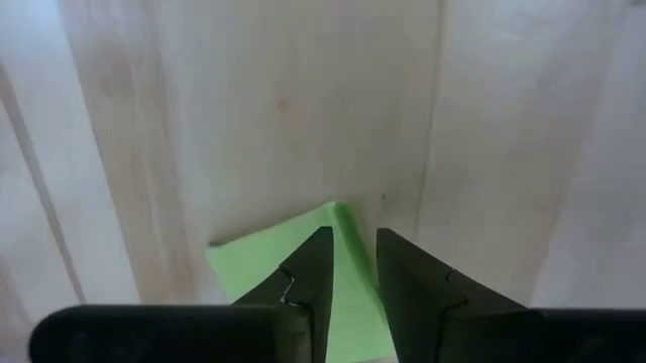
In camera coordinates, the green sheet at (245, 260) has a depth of fourteen centimetres.
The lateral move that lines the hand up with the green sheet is four centimetres to the left.
